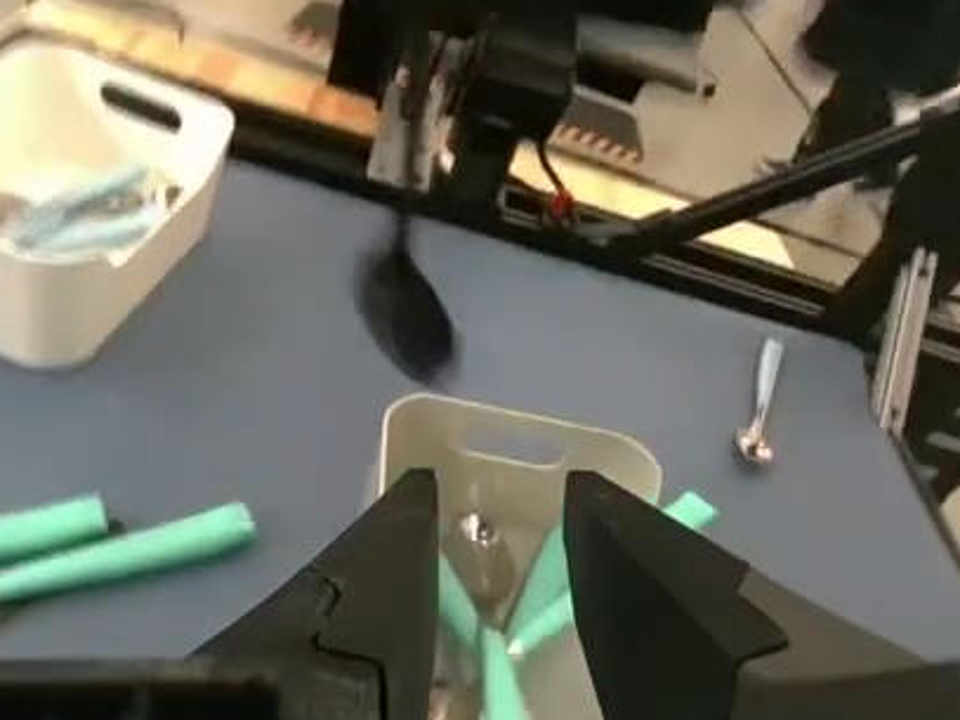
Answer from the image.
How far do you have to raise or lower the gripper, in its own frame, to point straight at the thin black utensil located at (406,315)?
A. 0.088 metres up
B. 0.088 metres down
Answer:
B. 0.088 metres down
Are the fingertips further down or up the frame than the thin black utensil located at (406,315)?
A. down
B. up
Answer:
A. down
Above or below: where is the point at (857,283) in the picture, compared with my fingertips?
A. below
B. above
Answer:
B. above
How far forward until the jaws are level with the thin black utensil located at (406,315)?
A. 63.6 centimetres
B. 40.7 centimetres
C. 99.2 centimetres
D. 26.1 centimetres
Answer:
B. 40.7 centimetres
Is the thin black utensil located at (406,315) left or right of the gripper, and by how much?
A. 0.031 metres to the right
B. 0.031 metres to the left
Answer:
B. 0.031 metres to the left
